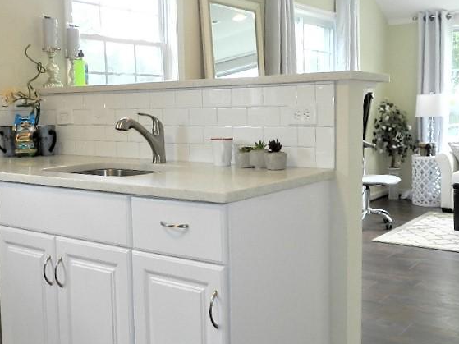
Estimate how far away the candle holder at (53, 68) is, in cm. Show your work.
Edges: (52, 49), (53, 87)
True size ≈ 20.4 cm
Size in the image = √((53 − 52)² + (87 − 49)²) = 38 px
Focal length ≈ 530 px
Depth = focal length × true size ÷ size in the image = 530 × 20.4 ÷ 38 = 284.5 cm
